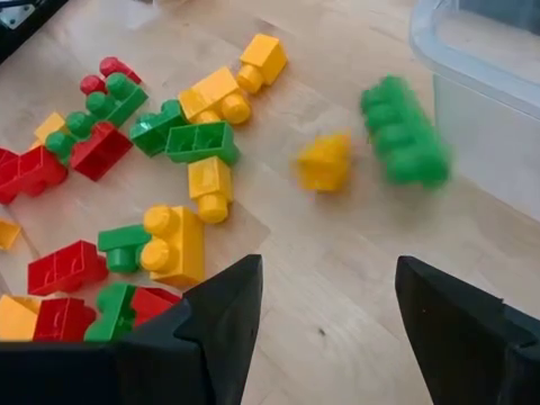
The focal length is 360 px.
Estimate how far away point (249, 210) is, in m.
0.349
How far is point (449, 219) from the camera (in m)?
0.295
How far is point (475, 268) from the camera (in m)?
0.276
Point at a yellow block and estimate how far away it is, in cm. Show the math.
Location: (325, 163)
Edges: (324, 135), (324, 192)
Size in pixels = 192 - 135 = 57 px
True size ≈ 4.9 cm
Depth = focal length * true size / size in pixels = 360 * 4.9 / 57 = 30.9 cm
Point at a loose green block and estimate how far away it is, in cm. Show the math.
Location: (405, 132)
Edges: (375, 151), (430, 122)
Size in pixels = sqrt((430 - 375)^2 + (151 - 122)^2) = 62 px
True size ≈ 4.7 cm
Depth = focal length * true size / size in pixels = 360 * 4.7 / 62 = 27.3 cm
